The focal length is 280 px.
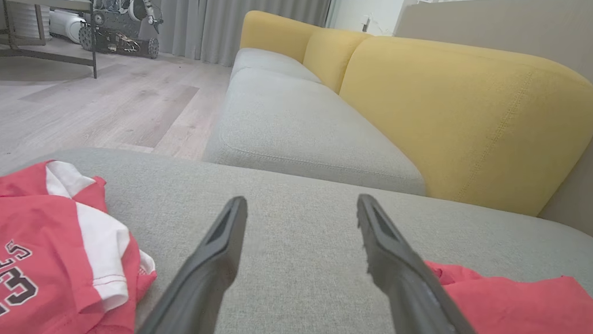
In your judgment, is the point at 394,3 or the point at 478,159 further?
the point at 394,3

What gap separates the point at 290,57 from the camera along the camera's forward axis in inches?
100.87

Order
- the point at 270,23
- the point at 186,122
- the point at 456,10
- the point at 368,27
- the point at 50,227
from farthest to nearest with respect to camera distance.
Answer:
1. the point at 270,23
2. the point at 368,27
3. the point at 186,122
4. the point at 456,10
5. the point at 50,227

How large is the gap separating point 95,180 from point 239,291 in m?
0.187

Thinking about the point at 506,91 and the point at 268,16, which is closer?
the point at 506,91

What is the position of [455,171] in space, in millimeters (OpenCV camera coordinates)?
(404, 11, 708)

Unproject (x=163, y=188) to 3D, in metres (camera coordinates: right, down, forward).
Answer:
(-0.165, 0.026, 0.351)

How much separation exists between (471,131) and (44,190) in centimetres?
78.3

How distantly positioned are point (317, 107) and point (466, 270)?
0.775 m

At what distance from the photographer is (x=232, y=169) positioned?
44.8 cm

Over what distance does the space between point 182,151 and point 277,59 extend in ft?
4.019

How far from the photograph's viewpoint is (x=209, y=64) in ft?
10.843

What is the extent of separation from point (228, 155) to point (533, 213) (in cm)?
82.2

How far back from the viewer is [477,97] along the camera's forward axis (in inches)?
26.75

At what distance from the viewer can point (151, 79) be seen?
2168 millimetres

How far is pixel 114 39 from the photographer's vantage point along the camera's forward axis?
2.678m

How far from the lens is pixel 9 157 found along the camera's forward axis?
3.005 ft

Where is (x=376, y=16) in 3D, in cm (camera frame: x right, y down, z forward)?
(57.5, -108.0, 205.1)

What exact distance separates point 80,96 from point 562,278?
6.562 ft

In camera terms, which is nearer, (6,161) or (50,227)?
(50,227)

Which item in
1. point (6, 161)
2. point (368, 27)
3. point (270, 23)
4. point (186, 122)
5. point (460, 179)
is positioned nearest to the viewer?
point (460, 179)

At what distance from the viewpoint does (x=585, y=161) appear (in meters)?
0.687

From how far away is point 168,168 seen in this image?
1.328 feet
